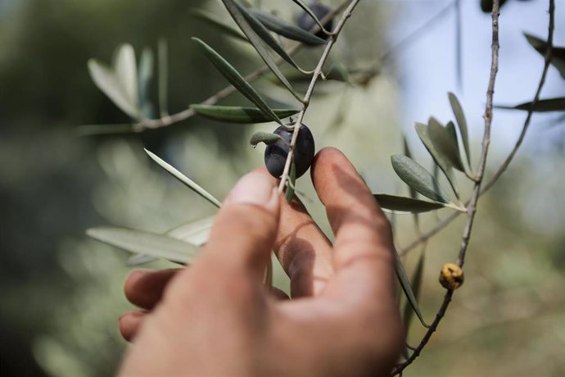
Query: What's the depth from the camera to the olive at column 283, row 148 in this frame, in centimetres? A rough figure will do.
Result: 35 cm
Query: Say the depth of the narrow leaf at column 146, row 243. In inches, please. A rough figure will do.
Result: 11 in
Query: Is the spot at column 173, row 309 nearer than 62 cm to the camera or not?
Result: Yes
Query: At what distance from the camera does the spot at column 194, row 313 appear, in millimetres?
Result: 246 mm
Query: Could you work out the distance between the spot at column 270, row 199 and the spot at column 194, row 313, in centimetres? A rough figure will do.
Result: 6 cm
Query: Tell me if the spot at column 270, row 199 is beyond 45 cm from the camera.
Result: No
